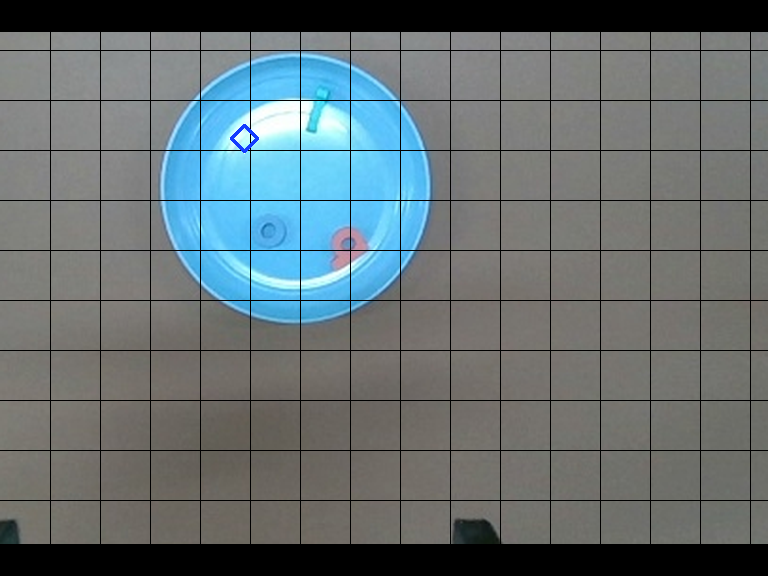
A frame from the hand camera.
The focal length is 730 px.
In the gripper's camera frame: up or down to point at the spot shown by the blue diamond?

up

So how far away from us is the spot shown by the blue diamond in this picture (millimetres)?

551

